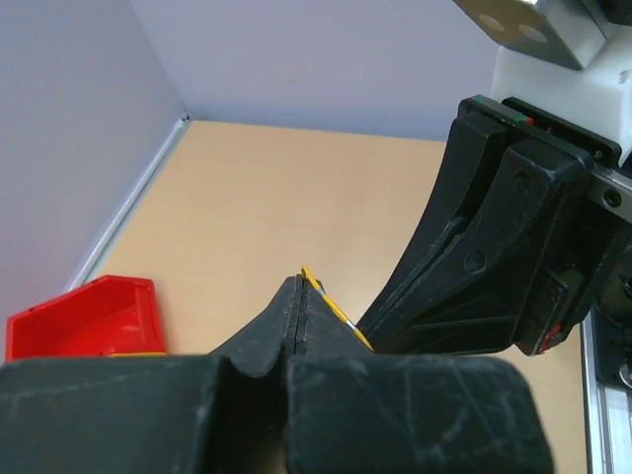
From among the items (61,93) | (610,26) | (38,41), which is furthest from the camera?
(61,93)

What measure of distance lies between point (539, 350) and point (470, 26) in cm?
50.6

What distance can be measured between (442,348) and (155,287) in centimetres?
51.0

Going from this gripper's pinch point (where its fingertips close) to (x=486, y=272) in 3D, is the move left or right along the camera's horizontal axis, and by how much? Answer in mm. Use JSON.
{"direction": "right", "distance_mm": 69}

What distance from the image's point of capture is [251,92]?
0.729 metres

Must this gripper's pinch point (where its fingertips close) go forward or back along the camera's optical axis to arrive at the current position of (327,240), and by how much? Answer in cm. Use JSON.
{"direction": "forward", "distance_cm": 44.2}

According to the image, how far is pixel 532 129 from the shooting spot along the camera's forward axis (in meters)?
0.135

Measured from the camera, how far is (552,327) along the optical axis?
0.162 meters

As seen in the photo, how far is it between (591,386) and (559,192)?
43.0 cm

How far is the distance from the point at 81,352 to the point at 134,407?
61.8cm

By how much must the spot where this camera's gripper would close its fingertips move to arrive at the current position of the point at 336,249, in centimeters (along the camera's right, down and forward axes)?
(3.2, -0.6, 43.2)

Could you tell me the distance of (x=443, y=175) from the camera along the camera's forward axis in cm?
16.2

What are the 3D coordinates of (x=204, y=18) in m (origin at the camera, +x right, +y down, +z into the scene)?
(-0.187, -0.368, 0.629)

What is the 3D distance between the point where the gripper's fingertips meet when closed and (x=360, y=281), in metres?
0.405

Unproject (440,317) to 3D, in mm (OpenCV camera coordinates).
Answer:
(54, 33, 171)

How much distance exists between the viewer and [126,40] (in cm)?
64.3

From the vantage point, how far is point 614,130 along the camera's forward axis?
4.84 inches

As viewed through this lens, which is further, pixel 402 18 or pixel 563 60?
pixel 402 18

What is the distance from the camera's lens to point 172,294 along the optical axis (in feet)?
1.890

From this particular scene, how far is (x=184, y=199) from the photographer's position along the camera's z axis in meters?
0.675

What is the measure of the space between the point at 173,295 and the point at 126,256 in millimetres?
122

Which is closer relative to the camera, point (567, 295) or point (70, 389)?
point (70, 389)

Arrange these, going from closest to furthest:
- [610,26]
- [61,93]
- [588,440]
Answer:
[610,26] < [588,440] < [61,93]

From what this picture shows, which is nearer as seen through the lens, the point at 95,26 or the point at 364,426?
the point at 364,426

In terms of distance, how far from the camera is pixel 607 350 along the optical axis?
1.470 ft

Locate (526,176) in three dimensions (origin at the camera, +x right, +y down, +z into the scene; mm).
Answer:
(70, -22, 128)

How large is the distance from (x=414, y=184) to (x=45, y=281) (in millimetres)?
590
